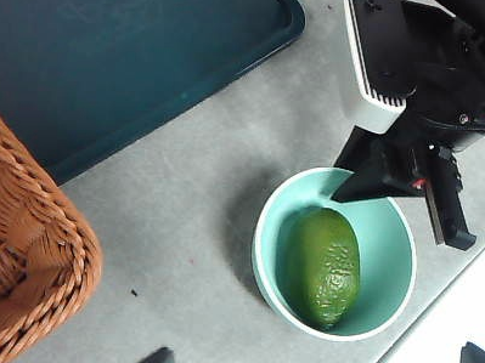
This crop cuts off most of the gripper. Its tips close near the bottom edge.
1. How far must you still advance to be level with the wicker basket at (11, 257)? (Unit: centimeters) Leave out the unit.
20.0
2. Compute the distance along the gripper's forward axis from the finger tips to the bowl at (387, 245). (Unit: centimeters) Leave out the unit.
27.5
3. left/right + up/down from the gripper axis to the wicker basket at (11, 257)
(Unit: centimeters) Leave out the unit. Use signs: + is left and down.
(18.5, 6.3)
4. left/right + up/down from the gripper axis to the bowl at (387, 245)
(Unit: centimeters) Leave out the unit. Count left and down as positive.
(-5.0, 8.6)
